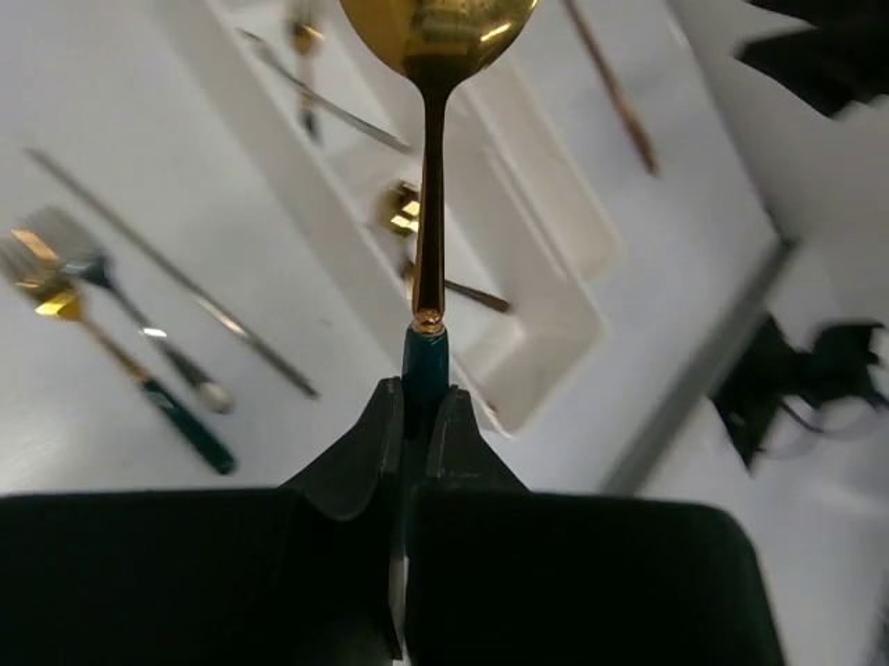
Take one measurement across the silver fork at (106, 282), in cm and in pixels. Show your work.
Physical size ≈ 16.5 cm
Endpoints: (36, 212), (231, 407)
Apparent size = √((231 - 36)² + (407 - 212)²) = 276 px
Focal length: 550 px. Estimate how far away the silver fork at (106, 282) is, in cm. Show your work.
Distance from the camera = focal length × physical size / apparent size = 550 × 16.5 / 276 = 32.9 cm
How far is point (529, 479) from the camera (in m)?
0.499
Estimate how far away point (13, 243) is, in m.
0.314
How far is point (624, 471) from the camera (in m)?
0.568
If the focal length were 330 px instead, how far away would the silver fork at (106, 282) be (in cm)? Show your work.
Distance from the camera = focal length × physical size / apparent size = 330 × 16.5 / 276 = 19.7 cm
